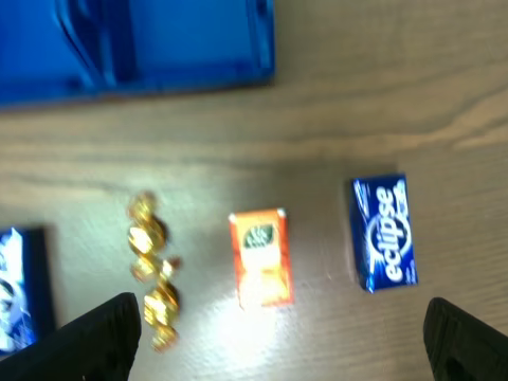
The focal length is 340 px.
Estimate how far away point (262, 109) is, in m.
0.251
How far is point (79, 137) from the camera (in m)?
0.236
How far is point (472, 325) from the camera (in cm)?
7.3
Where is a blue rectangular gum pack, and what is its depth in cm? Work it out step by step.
Pixel: (385, 233)
Edges: (374, 176), (387, 288)
Apparent size = √((387 − 374)² + (288 − 176)²) = 113 px
Real size ≈ 7.6 cm
Distance = focal length × real size / apparent size = 340 × 7.6 / 113 = 22.9 cm
